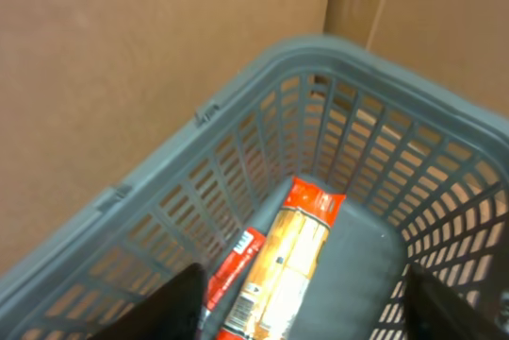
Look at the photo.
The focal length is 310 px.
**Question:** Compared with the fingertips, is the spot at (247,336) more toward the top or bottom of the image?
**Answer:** bottom

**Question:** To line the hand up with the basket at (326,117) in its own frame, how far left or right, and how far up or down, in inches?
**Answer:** 1.4 inches to the right / 1.6 inches down

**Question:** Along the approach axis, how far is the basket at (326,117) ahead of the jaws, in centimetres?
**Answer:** 31.9 centimetres

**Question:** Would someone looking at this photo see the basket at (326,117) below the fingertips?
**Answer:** no

